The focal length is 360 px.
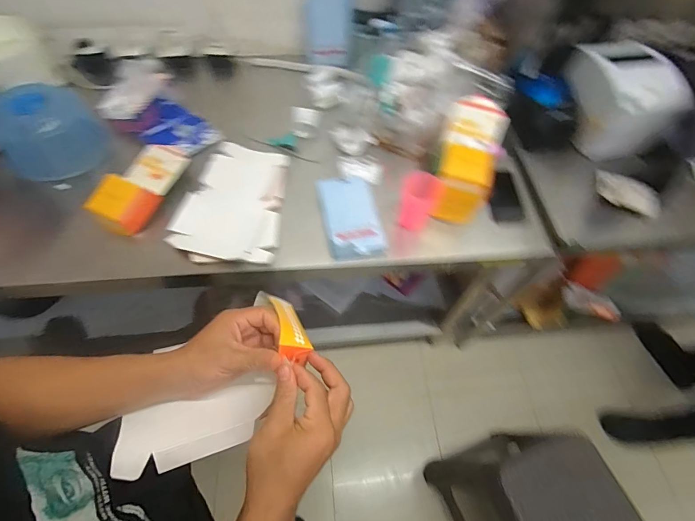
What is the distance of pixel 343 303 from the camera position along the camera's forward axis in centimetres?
137.7

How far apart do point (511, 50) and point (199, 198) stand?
99.8cm

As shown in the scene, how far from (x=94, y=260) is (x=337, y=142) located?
63.3 cm

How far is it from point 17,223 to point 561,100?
1.30 meters

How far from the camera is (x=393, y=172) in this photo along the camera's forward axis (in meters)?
0.85

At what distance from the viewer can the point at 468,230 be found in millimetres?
814

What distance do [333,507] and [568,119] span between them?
55.88 inches

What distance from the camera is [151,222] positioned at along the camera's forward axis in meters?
0.77

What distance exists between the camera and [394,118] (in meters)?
0.88

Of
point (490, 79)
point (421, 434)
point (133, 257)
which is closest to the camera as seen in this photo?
point (133, 257)

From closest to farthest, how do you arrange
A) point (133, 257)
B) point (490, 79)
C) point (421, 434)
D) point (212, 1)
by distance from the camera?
point (133, 257) < point (490, 79) < point (212, 1) < point (421, 434)

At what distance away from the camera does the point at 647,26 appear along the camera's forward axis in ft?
4.17

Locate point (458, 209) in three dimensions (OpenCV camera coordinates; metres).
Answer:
(0.242, -0.110, 0.794)

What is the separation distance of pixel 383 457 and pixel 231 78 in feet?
4.58

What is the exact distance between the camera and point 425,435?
4.336ft

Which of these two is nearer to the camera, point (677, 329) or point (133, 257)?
point (133, 257)

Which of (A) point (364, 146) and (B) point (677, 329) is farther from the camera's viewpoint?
(B) point (677, 329)

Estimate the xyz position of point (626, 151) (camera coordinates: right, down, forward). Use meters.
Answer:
(0.700, -0.273, 0.924)

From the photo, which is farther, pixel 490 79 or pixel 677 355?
pixel 677 355

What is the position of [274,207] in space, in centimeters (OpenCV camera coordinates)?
(-17.0, -12.3, 82.6)

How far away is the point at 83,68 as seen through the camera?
1046mm

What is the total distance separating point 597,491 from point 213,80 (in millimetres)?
1405

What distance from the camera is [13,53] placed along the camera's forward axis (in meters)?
0.99
